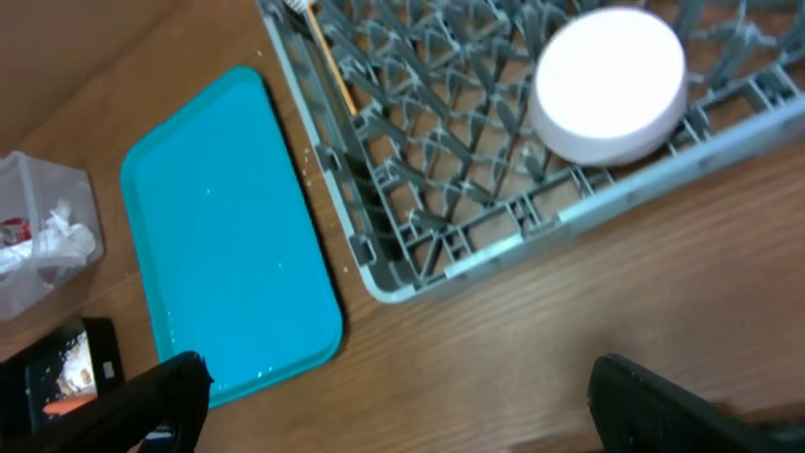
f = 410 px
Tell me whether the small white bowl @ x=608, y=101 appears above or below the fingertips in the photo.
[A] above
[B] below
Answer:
A
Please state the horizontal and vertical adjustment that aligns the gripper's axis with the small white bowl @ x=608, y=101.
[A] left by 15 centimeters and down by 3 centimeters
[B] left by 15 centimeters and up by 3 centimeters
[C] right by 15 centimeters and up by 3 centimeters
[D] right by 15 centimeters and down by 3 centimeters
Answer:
C
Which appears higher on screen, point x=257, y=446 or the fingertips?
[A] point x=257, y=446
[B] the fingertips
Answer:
B
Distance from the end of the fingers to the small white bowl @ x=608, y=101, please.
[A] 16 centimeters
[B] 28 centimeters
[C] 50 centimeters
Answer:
B
